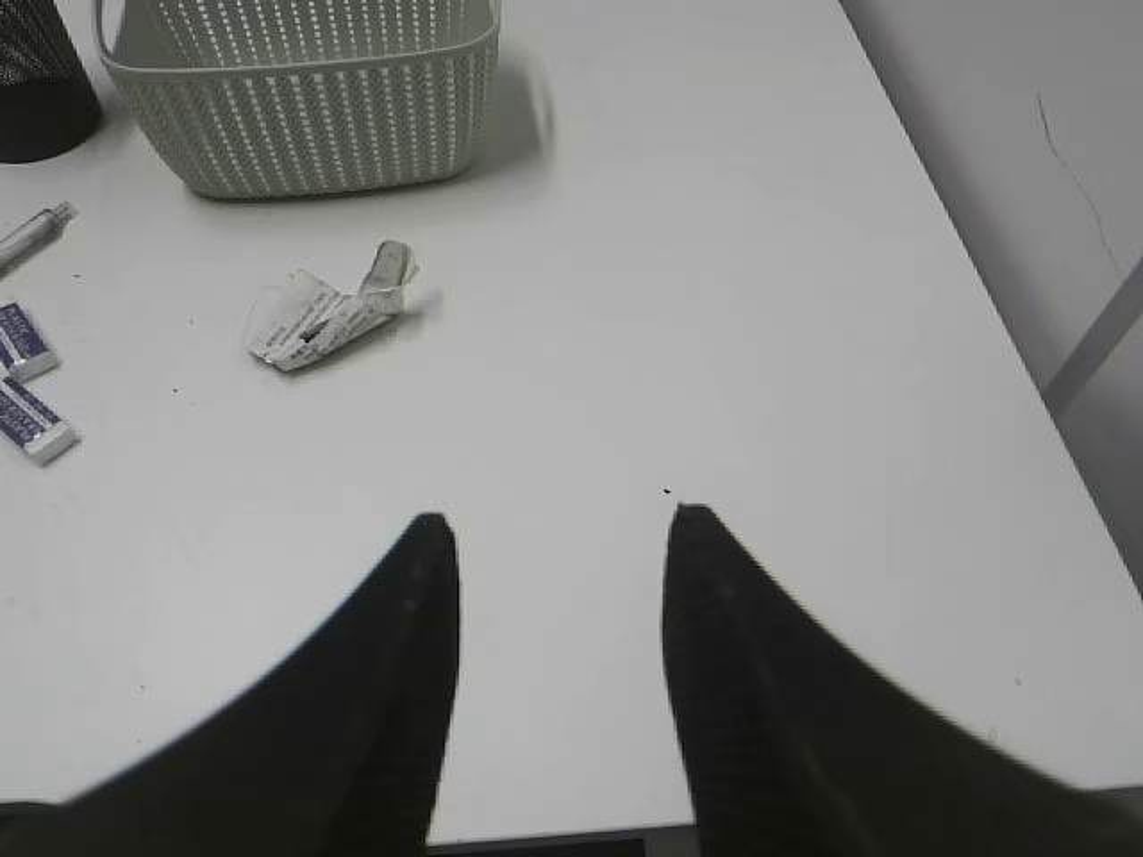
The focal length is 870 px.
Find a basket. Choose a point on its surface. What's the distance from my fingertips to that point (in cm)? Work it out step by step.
Where the fingertips would meet: at (566, 580), depth ≈ 12.1 cm
Basket: at (304, 108), depth ≈ 45.3 cm
Ahead = object depth − fingertip depth = 45.3 − 12.1 = 33.2 cm
Right of the fingertips ≈ -13.8 cm
Down from the fingertips ≈ -17.4 cm
Distance = √(ahead² + right² + down²) = √(33.2² + (-13.8)² + (-17.4)²) = 39.9 cm
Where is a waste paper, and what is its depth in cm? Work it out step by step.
Pixel: (331, 313)
Edges: (249, 351), (413, 257)
Size in pixels = √((413 − 249)² + (351 − 257)²) = 189 px
Physical size ≈ 9.2 cm
Distance = focal length × physical size / size in pixels = 870 × 9.2 / 189 = 42.3 cm
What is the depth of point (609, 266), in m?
0.48
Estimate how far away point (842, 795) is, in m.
0.06
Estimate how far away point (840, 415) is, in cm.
41.8
